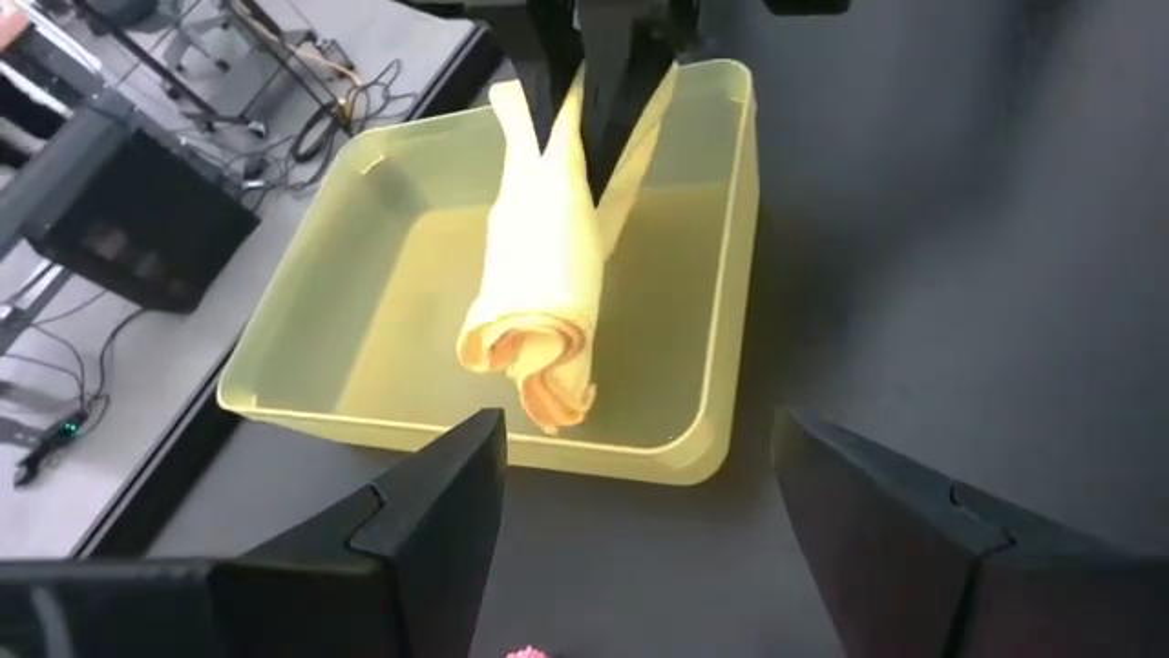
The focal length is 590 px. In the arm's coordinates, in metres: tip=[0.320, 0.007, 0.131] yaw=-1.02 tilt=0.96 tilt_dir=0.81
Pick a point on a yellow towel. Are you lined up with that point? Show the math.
Yellow towel: pixel (530, 328)
Spot straight below the gripper: (746, 572)
Offset right in the image ≈ -0.046 m
Offset up in the image ≈ 0.060 m
Image right, in the arm's axes = (cos(yaw), sin(yaw)) = (cos(-1.02), sin(-1.02)) = (0.523, -0.852)
Image up, in the arm's axes = (-sin(yaw), cos(yaw)) = (0.852, 0.523)
Move = offset right × image right + offset up × image up = -0.046 × (0.523, -0.852) + 0.060 × (0.852, 0.523) = (0.027, 0.071) m
Goal = tip + move = (0.320, 0.007) + (0.027, 0.071) = (0.347, 0.078) m
Distance to move = √(0.027² + 0.071²) = 0.076 m
Lined up (within 0.02 m)? 0.076 ≥ 0.02, so no
